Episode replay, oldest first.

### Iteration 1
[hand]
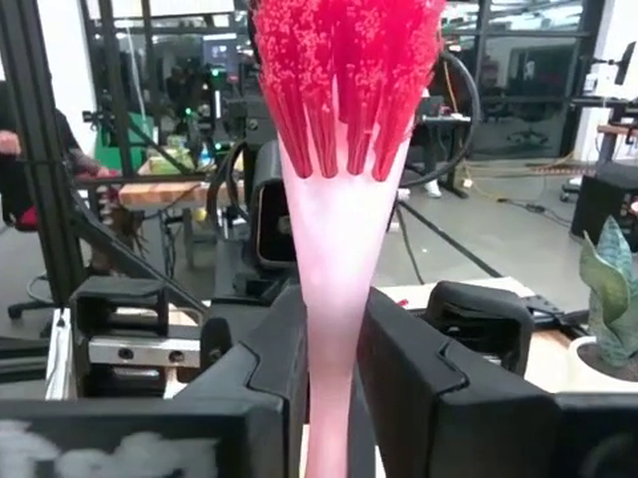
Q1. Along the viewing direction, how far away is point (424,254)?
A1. 317.9 centimeters


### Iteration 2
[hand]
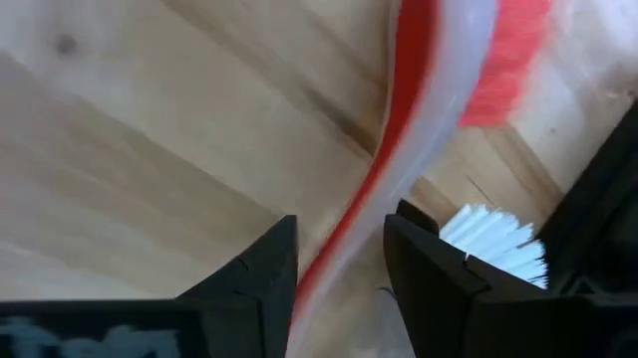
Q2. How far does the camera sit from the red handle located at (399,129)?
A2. 11.8 centimeters

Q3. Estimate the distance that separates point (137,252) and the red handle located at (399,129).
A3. 9.9 centimeters


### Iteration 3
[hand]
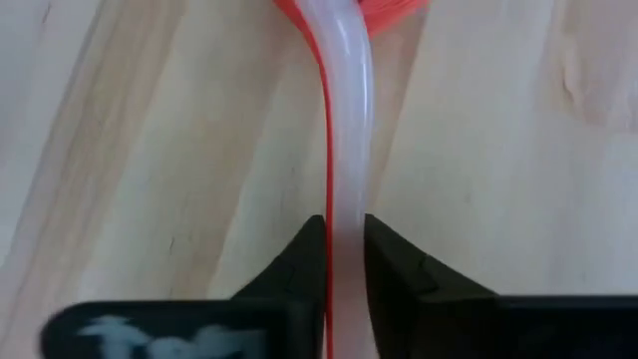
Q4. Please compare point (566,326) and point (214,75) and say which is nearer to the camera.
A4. point (566,326)

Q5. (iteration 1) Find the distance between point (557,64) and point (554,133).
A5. 73.5 centimeters

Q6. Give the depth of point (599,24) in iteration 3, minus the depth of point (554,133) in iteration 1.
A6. -483.2 centimeters


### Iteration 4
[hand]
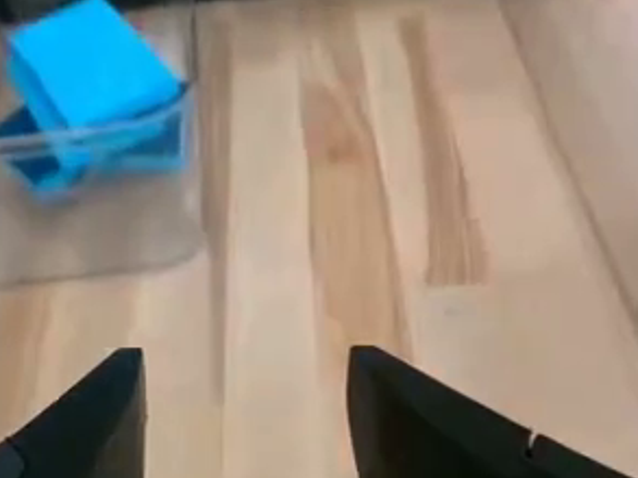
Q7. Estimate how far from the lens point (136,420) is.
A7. 8.8 centimeters

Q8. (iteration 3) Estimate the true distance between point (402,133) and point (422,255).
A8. 5.1 centimeters

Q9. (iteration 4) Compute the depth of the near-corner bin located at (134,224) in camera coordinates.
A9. 38.6 centimeters

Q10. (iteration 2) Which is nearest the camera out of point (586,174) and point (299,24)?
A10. point (299,24)

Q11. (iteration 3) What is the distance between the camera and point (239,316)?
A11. 3.4 centimeters

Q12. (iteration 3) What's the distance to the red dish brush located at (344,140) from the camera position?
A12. 11.1 centimeters

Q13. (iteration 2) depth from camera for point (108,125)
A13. 9.1 centimeters

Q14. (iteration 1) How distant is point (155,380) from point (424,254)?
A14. 311.3 centimeters

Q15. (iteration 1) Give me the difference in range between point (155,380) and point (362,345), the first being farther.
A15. 8.2 centimeters

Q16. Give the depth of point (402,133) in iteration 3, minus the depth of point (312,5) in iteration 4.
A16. -41.8 centimeters

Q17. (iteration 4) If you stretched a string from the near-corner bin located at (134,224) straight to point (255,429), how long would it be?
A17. 14.1 centimeters

